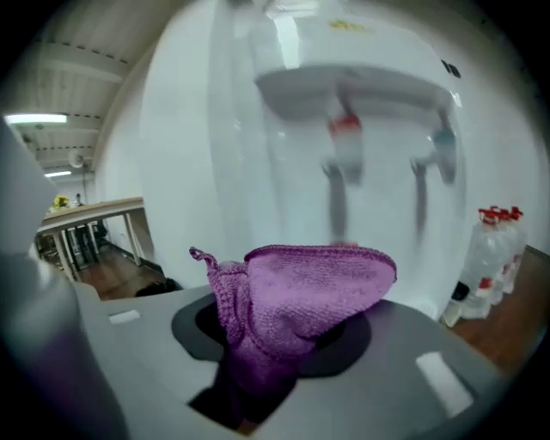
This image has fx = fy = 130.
the camera and the spot at pixel (202, 125) less than 20 inches apart? Return a boolean.

true

Ranking the spot at pixel (162, 279) and the spot at pixel (183, 137) by distance from the camera, which comes out farther?

the spot at pixel (162, 279)

Please report the distance between the lens and the spot at pixel (161, 244). (in inches)

about 19.6 inches

From the camera, how far is the spot at pixel (158, 223)? (in inches)

about 18.6 inches

Determine whether the spot at pixel (194, 120) or the spot at pixel (166, 245) is closer to the camera.

the spot at pixel (194, 120)

